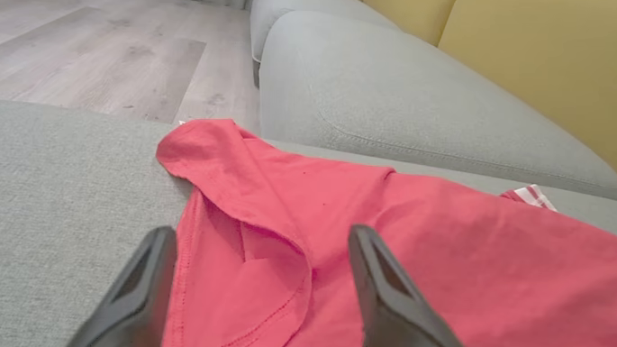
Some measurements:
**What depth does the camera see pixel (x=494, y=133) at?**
28.9 inches.

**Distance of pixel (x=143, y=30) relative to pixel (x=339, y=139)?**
76.1 inches.

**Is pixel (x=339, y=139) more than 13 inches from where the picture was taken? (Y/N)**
Y.

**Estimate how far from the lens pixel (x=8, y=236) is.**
8.8 inches.

